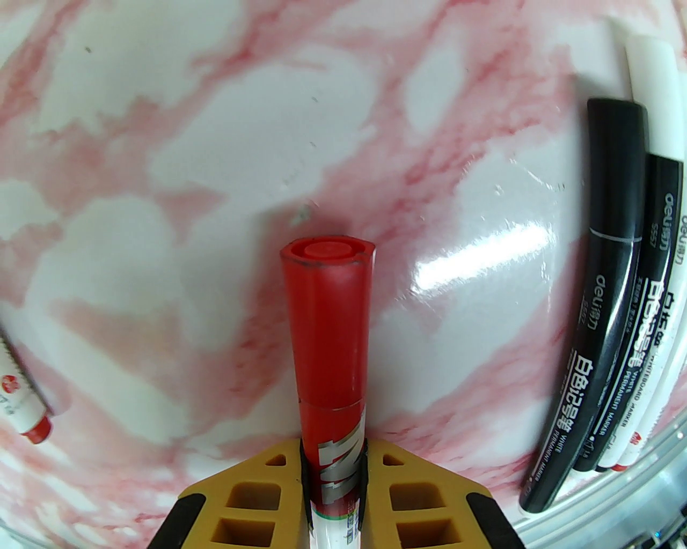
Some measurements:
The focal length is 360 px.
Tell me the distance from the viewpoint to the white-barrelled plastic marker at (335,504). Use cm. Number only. 7.8
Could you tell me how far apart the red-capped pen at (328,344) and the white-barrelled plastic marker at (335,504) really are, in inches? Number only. 2.0
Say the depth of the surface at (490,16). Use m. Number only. 0.054
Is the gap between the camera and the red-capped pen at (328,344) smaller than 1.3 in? no
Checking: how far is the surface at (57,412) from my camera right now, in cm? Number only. 9.0
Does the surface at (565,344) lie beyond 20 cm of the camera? no
